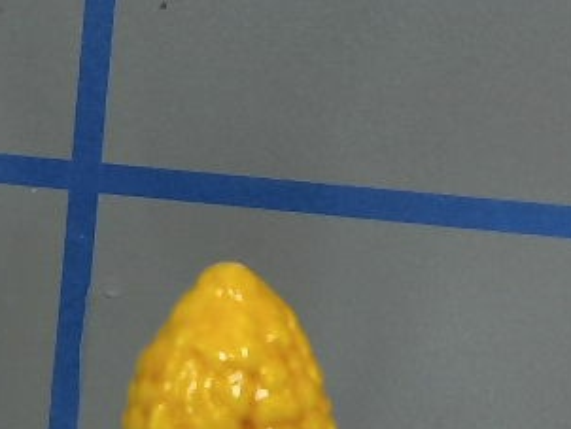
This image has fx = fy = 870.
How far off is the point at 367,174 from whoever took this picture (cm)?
28.2
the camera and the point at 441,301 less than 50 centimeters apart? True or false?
true
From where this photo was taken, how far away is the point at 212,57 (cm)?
27.6
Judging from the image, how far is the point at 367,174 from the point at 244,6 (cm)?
6.6
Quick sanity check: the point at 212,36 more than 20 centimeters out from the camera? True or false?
true
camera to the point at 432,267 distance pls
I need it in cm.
28.6
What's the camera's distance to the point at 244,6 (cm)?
27.4
